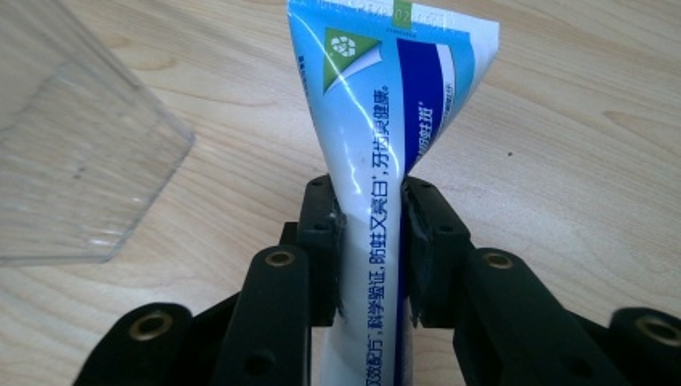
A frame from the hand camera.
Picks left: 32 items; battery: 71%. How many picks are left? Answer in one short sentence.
There are 32 items left to pick.

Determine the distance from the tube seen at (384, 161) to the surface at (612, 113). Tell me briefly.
About 156 mm apart.

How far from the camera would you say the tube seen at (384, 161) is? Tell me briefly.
Roughly 81 mm.

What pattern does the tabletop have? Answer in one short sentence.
The tabletop has a light wood-grain pattern.

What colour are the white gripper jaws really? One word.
Black

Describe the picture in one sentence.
A black gripper holds a blue and white tube with Chinese writing above a wooden surface, with a clear container to the left.

